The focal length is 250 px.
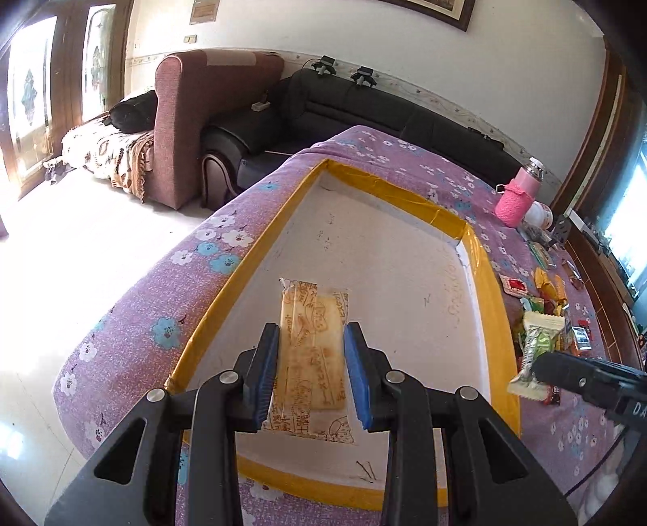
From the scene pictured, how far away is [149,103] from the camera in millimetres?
1085

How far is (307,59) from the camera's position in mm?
1319

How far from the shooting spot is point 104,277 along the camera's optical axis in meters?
0.891

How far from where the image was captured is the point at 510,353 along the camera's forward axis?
150mm

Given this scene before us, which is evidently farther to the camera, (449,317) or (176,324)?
(449,317)

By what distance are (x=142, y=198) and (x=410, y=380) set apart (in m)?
1.634

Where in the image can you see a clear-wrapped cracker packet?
(311, 352)

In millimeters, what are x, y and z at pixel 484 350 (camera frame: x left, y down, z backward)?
(-168, 82, -189)

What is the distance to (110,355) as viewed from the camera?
0.372 ft

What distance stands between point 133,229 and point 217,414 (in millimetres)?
1457

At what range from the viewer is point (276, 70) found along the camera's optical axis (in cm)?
132.1

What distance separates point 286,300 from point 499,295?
0.699 ft

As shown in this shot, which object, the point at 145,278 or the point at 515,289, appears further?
the point at 515,289

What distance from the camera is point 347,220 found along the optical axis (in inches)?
10.92

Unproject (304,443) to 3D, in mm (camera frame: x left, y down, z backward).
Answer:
(4, 103, -117)

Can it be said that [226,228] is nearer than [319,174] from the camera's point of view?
Yes

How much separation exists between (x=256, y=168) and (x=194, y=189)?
1.541ft

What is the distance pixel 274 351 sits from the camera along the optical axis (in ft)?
0.312
